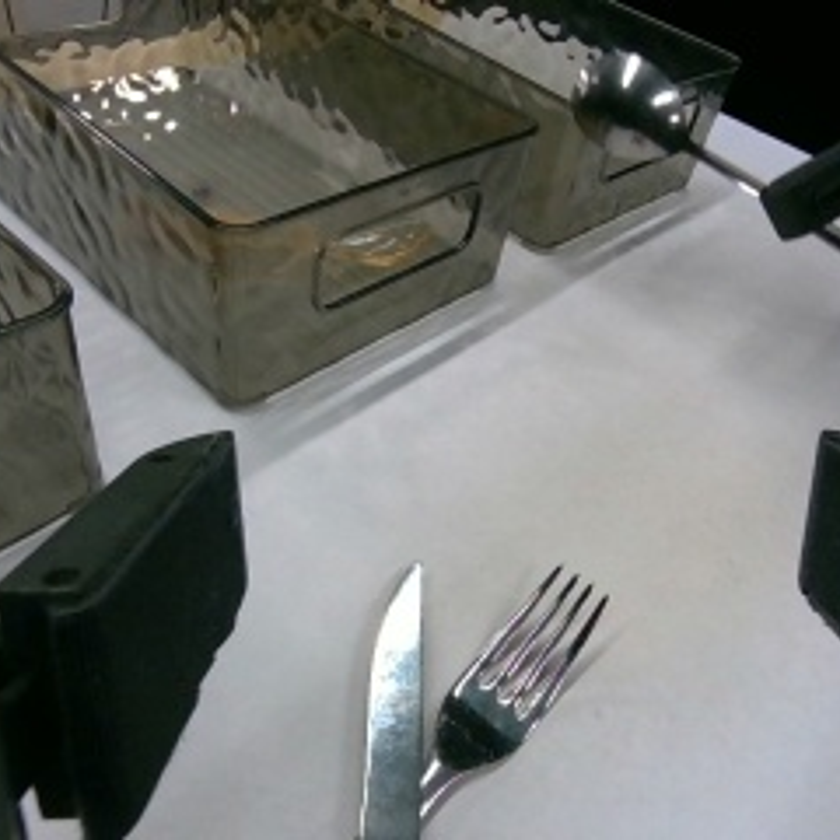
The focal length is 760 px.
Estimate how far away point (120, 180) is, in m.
0.246
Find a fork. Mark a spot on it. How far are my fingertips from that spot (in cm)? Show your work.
Where the fingertips would meet: pixel (529, 470), depth ~ 11.4 cm
Fork: pixel (509, 687), depth ~ 21.5 cm
Ahead = object depth - fingertip depth = 21.5 - 11.4 = 10.1 cm
Right of the fingertips ~ 0.3 cm
Down from the fingertips ~ 6.8 cm
Straight-line distance = sqrt(ahead**2 + right**2 + down**2) = sqrt(10.1**2 + 0.3**2 + 6.8**2) = 12.2 cm
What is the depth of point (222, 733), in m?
0.194
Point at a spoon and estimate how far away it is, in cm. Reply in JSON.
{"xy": [628, 96], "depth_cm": 32.8}
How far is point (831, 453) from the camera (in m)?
0.087
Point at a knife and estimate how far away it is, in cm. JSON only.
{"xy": [397, 677], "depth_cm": 21.1}
